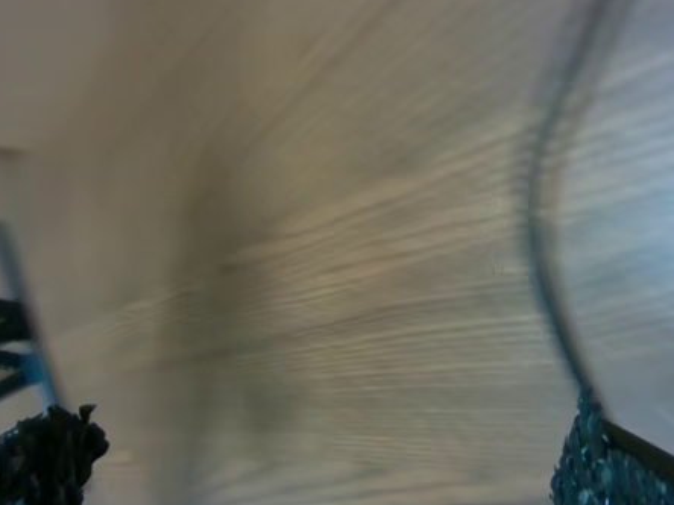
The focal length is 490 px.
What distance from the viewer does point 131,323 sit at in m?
0.548

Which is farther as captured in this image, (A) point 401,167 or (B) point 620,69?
(A) point 401,167

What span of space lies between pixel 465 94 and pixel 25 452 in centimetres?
24.1

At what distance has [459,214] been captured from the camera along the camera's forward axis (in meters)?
0.257

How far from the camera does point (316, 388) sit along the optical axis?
1.087ft

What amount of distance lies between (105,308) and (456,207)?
19.76 inches

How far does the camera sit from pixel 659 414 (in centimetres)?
19.3

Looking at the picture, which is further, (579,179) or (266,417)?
(266,417)

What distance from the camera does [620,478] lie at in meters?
0.078

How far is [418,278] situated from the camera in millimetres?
274

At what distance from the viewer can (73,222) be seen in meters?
0.697

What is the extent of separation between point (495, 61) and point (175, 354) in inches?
14.99

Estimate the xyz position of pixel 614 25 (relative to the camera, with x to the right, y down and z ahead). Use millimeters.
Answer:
(116, -95, 206)

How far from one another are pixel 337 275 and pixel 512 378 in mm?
126

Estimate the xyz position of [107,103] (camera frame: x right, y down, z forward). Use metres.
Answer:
(-0.290, -0.187, 0.615)

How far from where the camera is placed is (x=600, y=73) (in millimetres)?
210

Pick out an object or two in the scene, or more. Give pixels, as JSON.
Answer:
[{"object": "cable", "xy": [541, 261]}]

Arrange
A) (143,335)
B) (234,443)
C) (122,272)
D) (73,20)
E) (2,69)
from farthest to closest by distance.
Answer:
(2,69)
(73,20)
(122,272)
(143,335)
(234,443)
